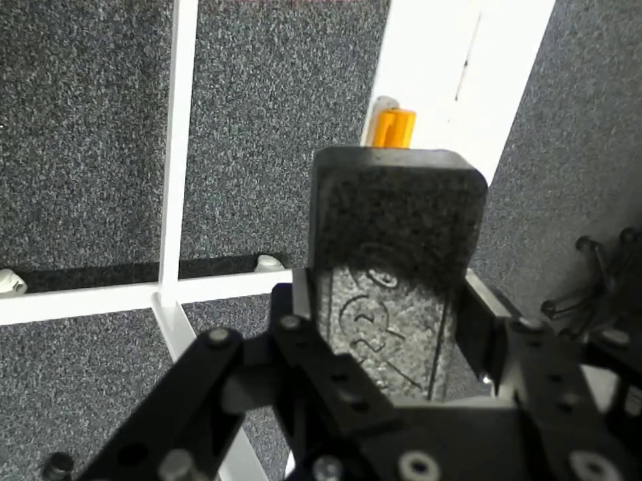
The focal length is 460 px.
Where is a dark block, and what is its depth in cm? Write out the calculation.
Position in the image: (394, 220)
Opposite edges: (308, 256), (463, 279)
Apparent size = √((463 - 308)² + (279 - 256)²) = 157 px
True size ≈ 5.0 cm
Depth = focal length × true size / apparent size = 460 × 5.0 / 157 = 14.6 cm
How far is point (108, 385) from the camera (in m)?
1.18
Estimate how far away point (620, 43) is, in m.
1.54
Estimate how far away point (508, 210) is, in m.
1.66
